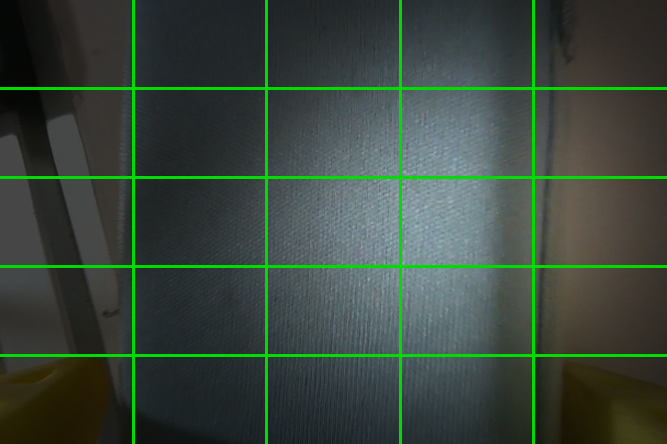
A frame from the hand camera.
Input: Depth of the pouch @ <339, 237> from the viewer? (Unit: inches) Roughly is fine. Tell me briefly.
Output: Roughly 3 inches.
